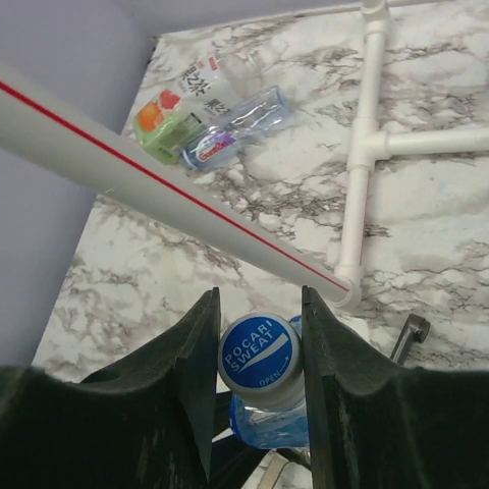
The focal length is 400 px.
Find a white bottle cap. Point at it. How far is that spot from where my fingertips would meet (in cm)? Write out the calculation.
Where the fingertips would meet: pixel (264, 299), depth ≈ 14.9 cm
White bottle cap: pixel (260, 351), depth ≈ 12.9 cm
Ahead = object depth - fingertip depth = 12.9 - 14.9 = -2.0 cm
Right of the fingertips ≈ -0.1 cm
Down from the fingertips ≈ 1.4 cm
Straight-line distance = √(ahead² + right² + down²) = √((-2.0)² + (-0.1)² + 1.4²) = 2.4 cm
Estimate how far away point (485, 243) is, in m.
0.42
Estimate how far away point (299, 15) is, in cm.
63.6
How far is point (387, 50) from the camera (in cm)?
53.9
